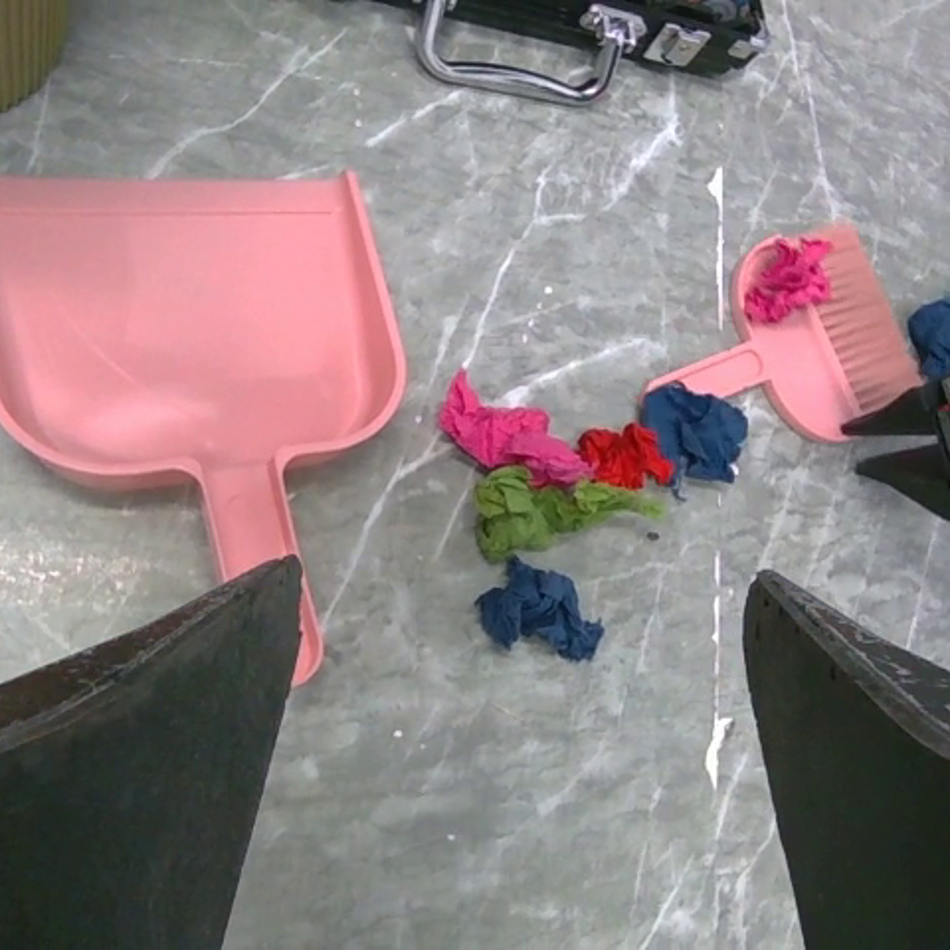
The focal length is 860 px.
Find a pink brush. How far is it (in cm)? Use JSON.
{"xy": [828, 361], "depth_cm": 47.2}
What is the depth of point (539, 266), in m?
0.40
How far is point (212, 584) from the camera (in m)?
0.31
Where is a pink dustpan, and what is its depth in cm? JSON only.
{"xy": [183, 315], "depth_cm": 32.1}
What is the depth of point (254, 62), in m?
0.36
